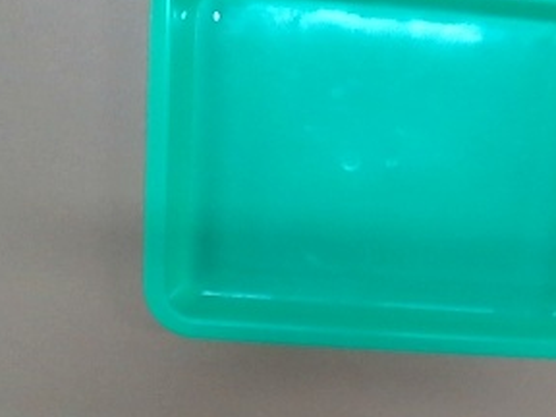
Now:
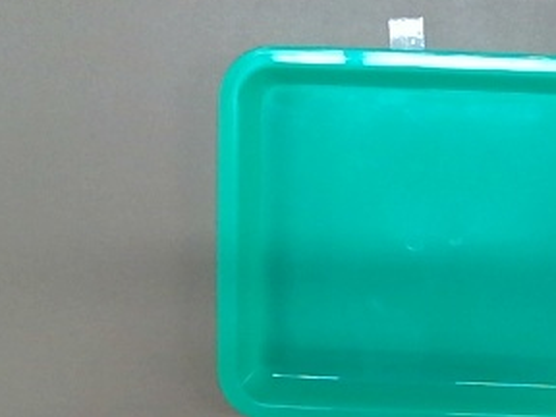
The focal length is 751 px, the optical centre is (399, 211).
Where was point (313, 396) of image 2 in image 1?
[242, 314]
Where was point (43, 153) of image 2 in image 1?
out of view
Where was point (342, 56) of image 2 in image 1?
out of view
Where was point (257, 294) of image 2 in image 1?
[187, 208]
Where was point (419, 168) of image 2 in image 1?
[358, 86]
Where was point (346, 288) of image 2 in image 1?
[279, 206]
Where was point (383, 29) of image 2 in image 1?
out of view
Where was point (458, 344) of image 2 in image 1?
[390, 266]
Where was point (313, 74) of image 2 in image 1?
out of view
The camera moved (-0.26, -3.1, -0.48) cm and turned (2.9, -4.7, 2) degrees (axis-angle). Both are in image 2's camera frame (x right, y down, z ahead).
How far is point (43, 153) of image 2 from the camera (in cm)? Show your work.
Same point in image 1: out of view, so can't triangulate
Depth by eye ~ 53.8 cm
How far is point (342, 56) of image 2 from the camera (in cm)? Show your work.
Same point in image 1: out of view, so can't triangulate
Depth by eye ~ 50.3 cm
